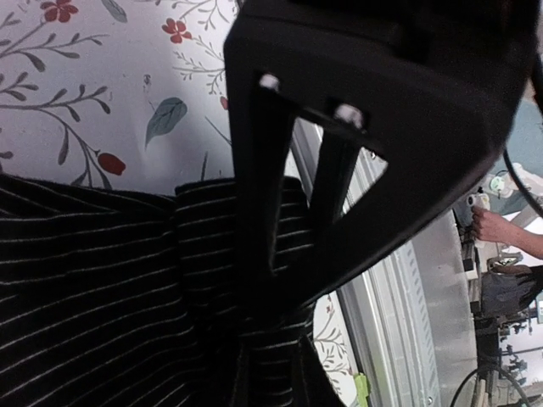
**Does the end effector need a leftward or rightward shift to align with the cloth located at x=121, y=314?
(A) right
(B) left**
(B)

